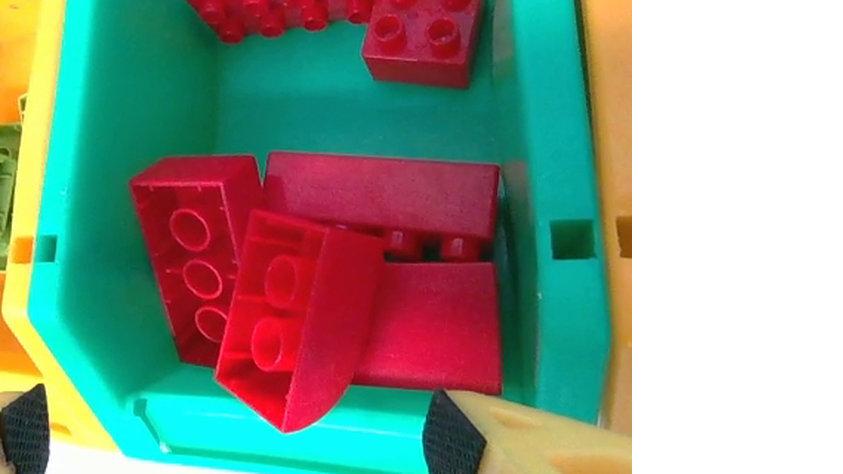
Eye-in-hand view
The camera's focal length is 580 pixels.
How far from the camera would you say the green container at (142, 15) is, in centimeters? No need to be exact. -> about 18 centimeters
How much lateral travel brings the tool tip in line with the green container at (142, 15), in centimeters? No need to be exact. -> left 3 centimeters
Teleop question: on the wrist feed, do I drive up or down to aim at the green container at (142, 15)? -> up
